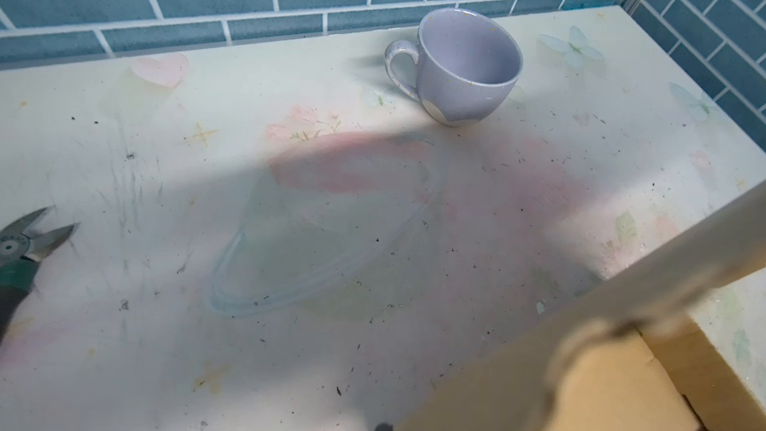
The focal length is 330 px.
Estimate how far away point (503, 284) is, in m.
0.324
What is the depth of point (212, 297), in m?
0.262
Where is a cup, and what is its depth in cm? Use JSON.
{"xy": [467, 54], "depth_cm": 39.7}
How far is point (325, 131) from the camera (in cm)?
35.8
